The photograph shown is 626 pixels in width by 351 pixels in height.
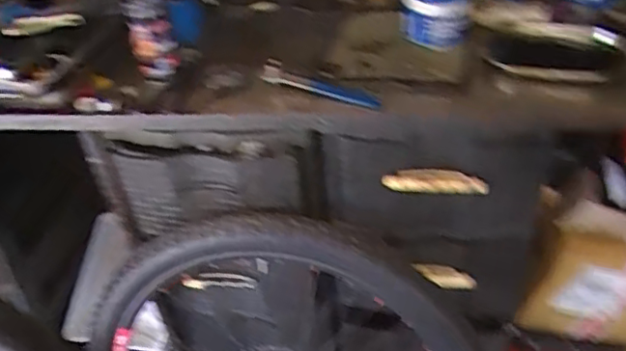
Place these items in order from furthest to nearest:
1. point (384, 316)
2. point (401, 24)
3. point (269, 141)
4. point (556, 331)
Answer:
point (556, 331), point (384, 316), point (401, 24), point (269, 141)

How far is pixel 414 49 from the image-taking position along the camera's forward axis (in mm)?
909

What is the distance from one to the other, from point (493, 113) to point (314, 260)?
0.346m

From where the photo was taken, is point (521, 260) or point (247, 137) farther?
point (521, 260)

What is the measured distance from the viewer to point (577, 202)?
0.992 m

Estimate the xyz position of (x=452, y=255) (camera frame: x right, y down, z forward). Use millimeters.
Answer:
(225, 129, 976)

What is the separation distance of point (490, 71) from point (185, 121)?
17.65 inches

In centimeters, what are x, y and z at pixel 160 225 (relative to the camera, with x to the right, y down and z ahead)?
(-25.5, 8.3, 101.2)

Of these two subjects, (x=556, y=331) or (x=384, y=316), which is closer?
(x=384, y=316)

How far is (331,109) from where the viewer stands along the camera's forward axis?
0.874m

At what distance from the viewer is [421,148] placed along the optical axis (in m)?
0.856

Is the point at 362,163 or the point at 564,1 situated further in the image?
the point at 564,1

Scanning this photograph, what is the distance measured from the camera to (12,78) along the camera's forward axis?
813 millimetres

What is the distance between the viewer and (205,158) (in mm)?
906

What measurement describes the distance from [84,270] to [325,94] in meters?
0.873

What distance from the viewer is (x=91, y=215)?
1478 millimetres

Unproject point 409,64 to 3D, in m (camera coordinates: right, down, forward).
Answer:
(0.145, -0.168, 0.910)

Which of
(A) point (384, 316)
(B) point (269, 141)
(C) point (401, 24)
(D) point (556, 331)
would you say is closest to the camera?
(B) point (269, 141)

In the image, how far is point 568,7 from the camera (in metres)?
1.058

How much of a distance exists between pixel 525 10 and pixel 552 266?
442 millimetres

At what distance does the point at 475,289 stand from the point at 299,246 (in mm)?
315

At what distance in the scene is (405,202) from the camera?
91.6cm

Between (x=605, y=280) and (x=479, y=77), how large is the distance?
0.442 m
